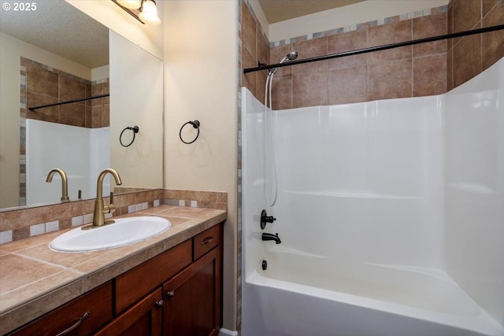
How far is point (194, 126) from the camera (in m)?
1.51
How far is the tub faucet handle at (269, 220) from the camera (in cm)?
182.0
